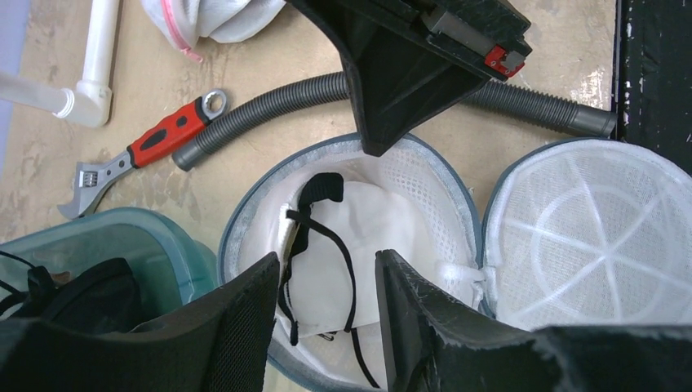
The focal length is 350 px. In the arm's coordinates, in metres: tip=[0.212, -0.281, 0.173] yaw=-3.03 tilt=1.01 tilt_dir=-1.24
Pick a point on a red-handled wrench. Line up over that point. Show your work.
Red-handled wrench: pixel (184, 124)
Where the gripper would land: (403, 253)
Gap right in the image ≈ -0.223 m
Gap up in the image ≈ 0.132 m
Image right, in the arm's axes = (cos(yaw), sin(yaw)) = (cos(-3.03), sin(-3.03)) = (-0.994, -0.111)
Image up, in the arm's axes = (-sin(yaw), cos(yaw)) = (0.111, -0.994)
Move = gap right × image right + gap up × image up = -0.223 × (-0.994, -0.111) + 0.132 × (0.111, -0.994) = (0.236, -0.106) m
Target = tip + move = (0.212, -0.281) + (0.236, -0.106) = (0.448, -0.387) m
Distance to move = √(0.236² + (-0.106)²) = 0.259 m
Already lined up (within 0.02 m)? 0.259 ≥ 0.02, so no
